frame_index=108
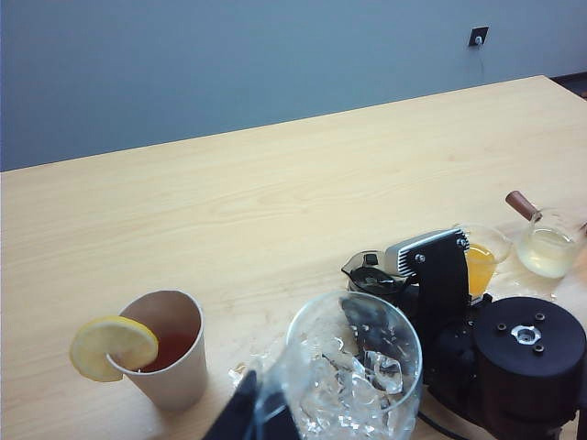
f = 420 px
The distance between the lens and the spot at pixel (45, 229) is 54cm.
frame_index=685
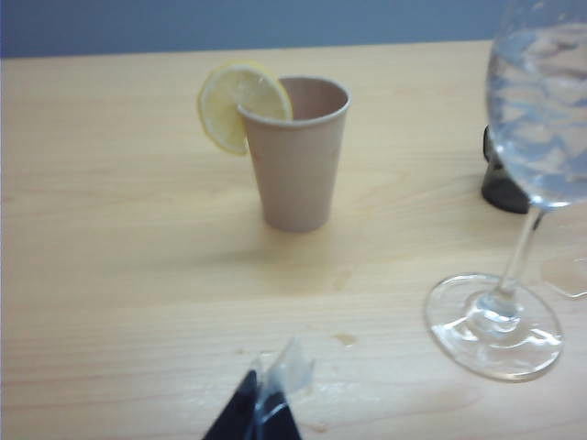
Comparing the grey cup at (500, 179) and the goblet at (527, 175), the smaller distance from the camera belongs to the goblet.
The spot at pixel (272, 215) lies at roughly 31cm from the camera.
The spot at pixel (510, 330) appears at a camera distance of 24cm.
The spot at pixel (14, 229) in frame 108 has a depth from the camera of 54cm.
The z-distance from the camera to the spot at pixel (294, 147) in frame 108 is 68cm.
